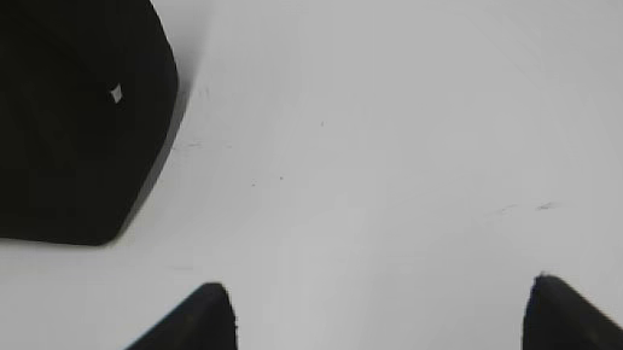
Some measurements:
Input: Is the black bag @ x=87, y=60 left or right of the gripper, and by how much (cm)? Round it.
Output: 17cm left
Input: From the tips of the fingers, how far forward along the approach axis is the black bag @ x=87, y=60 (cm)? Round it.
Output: 26cm
